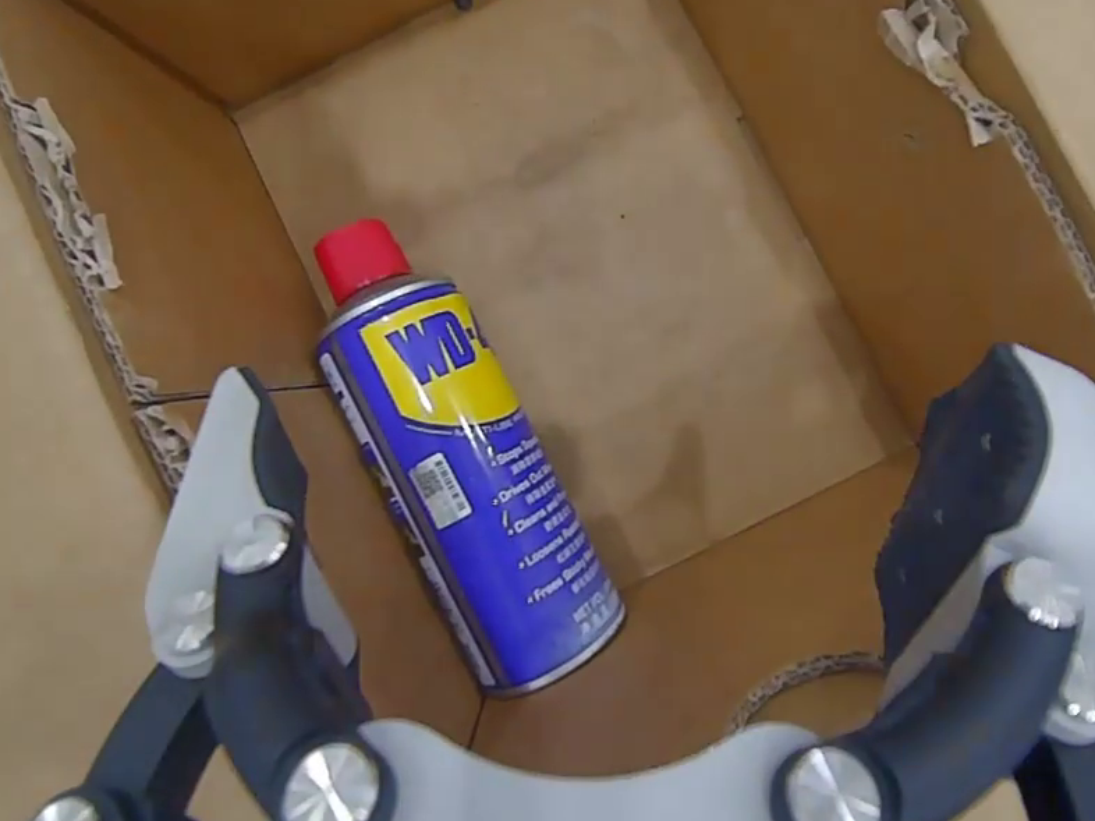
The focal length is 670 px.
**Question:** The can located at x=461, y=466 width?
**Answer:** Close to 61 mm.

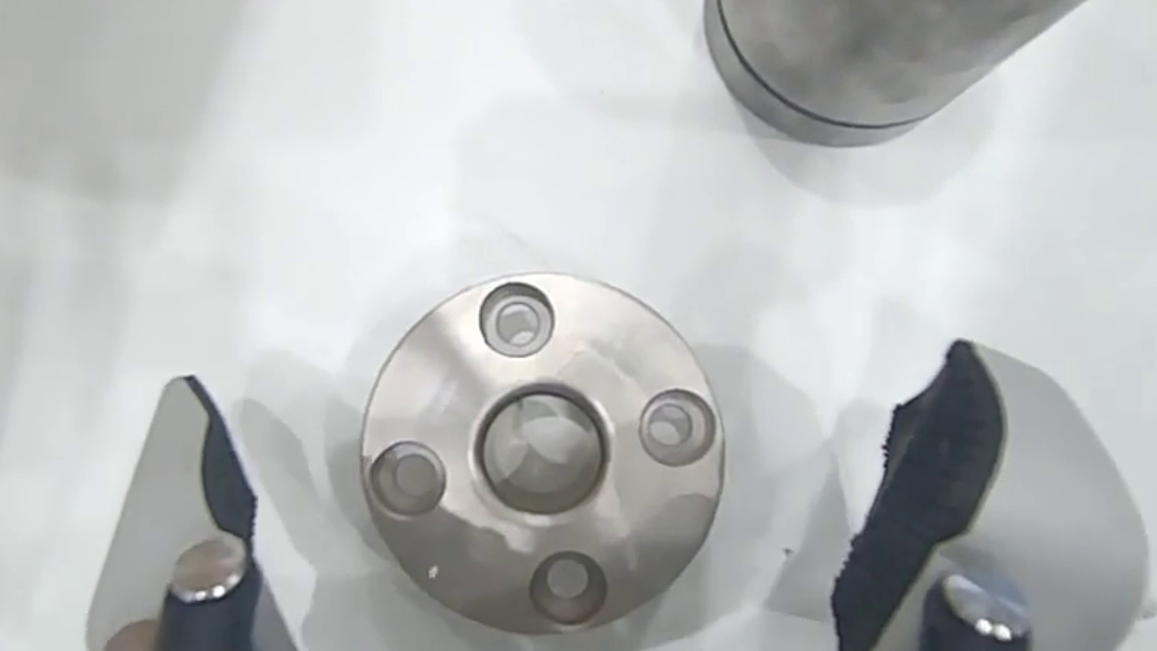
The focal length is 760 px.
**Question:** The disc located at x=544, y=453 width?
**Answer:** Close to 56 mm.

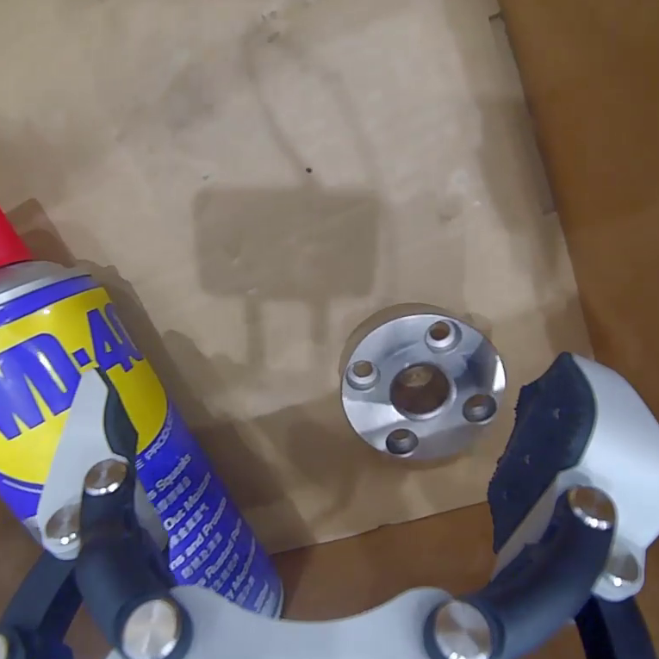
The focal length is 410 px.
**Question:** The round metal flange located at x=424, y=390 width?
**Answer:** Close to 56 mm.

